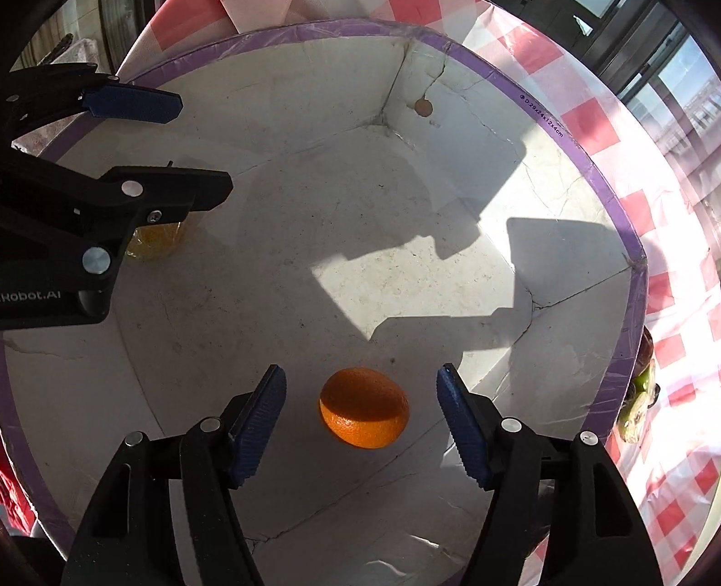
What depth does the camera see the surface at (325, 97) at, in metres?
I'd estimate 0.180 metres.
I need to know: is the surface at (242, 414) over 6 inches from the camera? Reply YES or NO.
NO
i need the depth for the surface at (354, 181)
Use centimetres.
Close to 21.4 centimetres.
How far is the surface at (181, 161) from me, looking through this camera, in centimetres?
It's 14.9 centimetres away.
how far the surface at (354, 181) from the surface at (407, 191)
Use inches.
approx 1.8 inches
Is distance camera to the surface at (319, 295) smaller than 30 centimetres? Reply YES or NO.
YES
